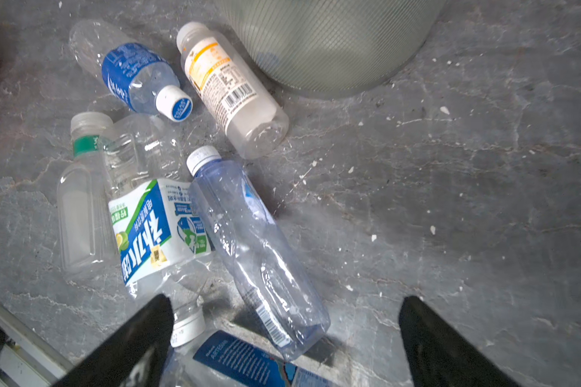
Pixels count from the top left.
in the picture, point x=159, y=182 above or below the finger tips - above
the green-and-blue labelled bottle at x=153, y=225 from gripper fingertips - 161 millimetres
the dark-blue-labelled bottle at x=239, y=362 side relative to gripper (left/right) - left
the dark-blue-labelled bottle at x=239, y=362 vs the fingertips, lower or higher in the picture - lower
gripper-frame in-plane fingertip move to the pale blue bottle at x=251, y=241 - 26 millimetres to the left, 56 millimetres down
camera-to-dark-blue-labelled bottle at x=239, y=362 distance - 193 millimetres
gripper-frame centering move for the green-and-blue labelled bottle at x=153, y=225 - 109 millimetres to the left, 52 millimetres down
